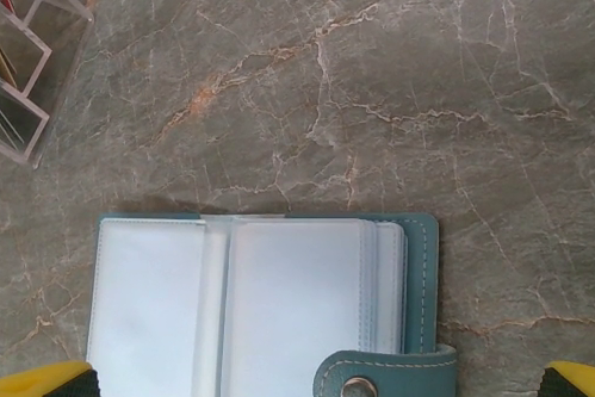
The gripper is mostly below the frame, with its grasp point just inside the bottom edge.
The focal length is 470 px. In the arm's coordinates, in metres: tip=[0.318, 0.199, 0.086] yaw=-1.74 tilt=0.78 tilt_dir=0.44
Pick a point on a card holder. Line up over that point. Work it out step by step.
Card holder: at (283, 295)
Going straight down, the gripper lands at: (385, 358)
Gap right in the picture ≈ -0.047 m
Gap up in the picture ≈ 0.016 m
Picture right, in the arm's axes = (cos(yaw), sin(yaw)) = (cos(-1.74), sin(-1.74)) = (-0.168, -0.986)
Picture up, in the arm's axes = (-sin(yaw), cos(yaw)) = (0.986, -0.168)
Move = gap right · picture right + gap up · picture up = -0.047 · (-0.168, -0.986) + 0.016 · (0.986, -0.168) = (0.024, 0.044) m
Target = tip + move = (0.318, 0.199) + (0.024, 0.044) = (0.342, 0.243) m
Distance to move = √(0.024² + 0.044²) = 0.050 m
Lined up before moving (within 0.02 m)? 0.050 ≥ 0.02, so no
